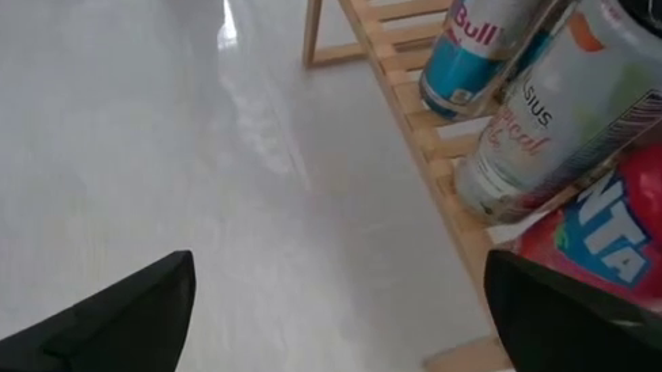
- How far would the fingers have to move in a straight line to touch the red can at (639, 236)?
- 140mm
